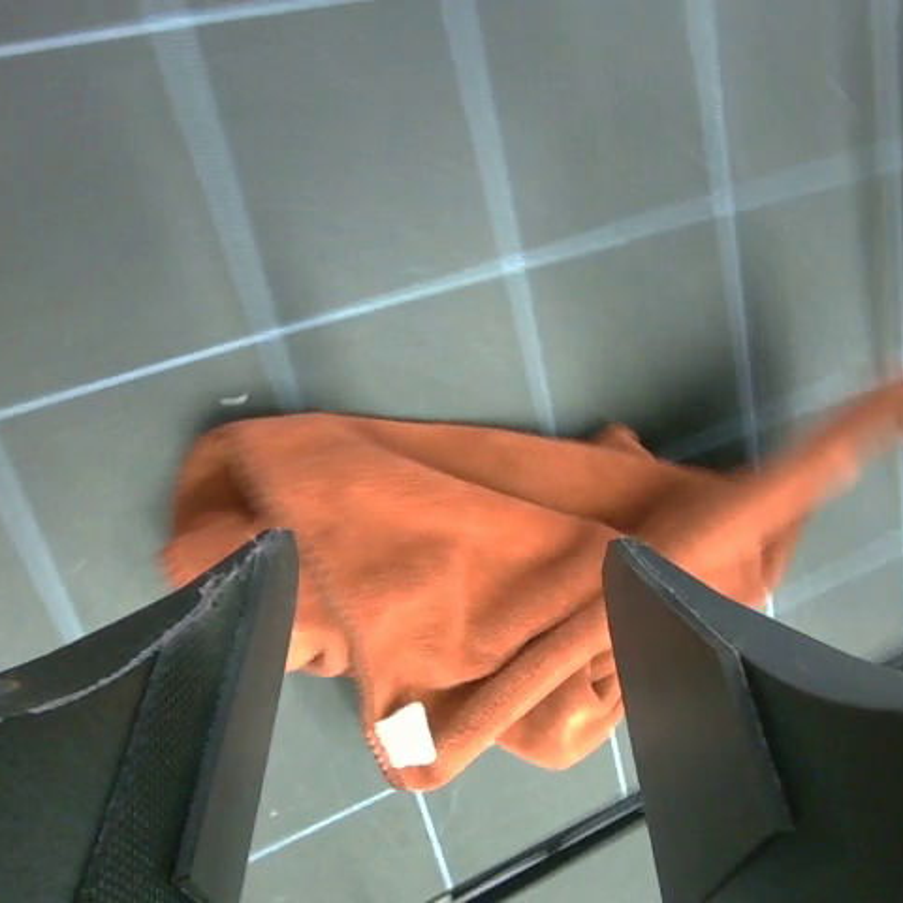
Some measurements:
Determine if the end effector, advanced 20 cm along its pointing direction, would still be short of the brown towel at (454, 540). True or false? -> false
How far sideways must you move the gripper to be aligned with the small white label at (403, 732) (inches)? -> 0.9 in to the left
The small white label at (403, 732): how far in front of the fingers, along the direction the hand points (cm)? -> approx. 2.2 cm
